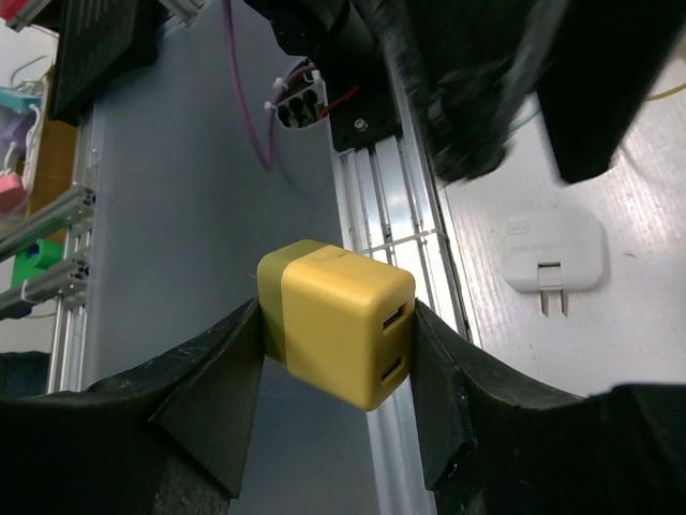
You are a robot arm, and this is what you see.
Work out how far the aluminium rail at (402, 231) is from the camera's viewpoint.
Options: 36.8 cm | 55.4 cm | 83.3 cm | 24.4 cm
36.8 cm
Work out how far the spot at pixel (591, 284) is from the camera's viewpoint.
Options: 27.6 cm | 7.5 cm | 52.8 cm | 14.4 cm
27.6 cm
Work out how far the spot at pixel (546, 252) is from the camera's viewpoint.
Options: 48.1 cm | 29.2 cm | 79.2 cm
29.2 cm
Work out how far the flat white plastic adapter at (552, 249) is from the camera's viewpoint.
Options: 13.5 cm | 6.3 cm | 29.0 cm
29.0 cm
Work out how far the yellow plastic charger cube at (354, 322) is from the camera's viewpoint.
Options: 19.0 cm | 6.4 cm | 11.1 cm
11.1 cm
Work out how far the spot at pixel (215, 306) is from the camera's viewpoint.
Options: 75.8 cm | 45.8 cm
45.8 cm
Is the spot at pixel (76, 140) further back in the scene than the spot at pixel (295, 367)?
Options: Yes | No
Yes
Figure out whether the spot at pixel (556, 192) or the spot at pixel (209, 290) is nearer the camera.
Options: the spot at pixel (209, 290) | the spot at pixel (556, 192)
the spot at pixel (556, 192)
